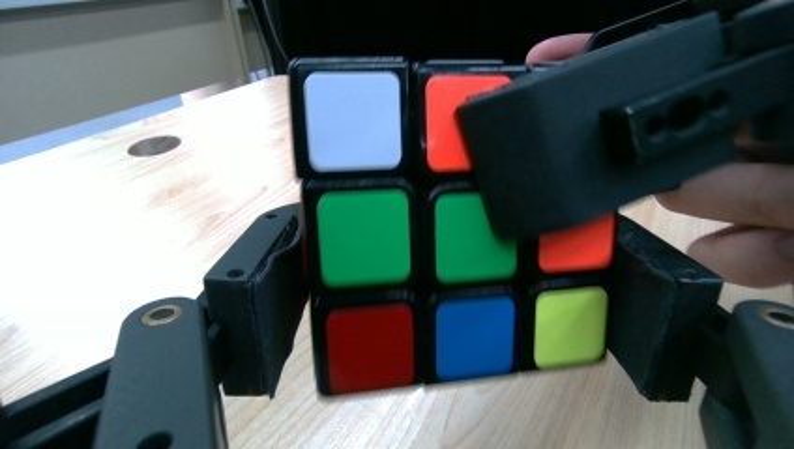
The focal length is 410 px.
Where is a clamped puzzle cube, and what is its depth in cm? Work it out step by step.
Pixel: (448, 304)
Opposite edges: (442, 63), (473, 376)
Size in the image = sqrt((473 - 442)^2 + (376 - 63)^2) = 315 px
Physical size: about 5.8 cm
Distance = focal length * physical size / size in the image = 410 * 5.8 / 315 = 7.5 cm
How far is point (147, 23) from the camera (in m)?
1.46
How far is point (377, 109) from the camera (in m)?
0.07
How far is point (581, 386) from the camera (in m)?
0.18
